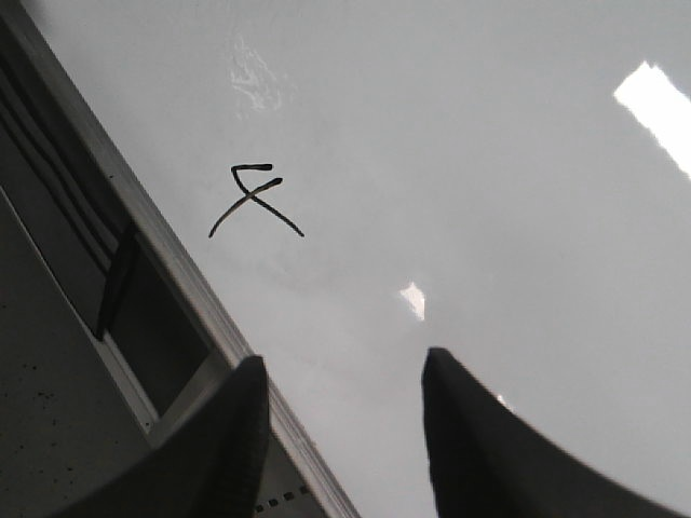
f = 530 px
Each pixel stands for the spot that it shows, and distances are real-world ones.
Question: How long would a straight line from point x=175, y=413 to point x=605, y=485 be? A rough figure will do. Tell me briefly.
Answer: Roughly 60 centimeters.

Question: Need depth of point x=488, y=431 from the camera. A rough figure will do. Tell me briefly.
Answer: Approximately 8 centimeters.

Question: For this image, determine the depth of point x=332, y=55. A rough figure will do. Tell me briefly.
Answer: 37 centimeters or so.

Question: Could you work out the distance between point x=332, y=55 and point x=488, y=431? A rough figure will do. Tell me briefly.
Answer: About 33 centimeters, straight-line.

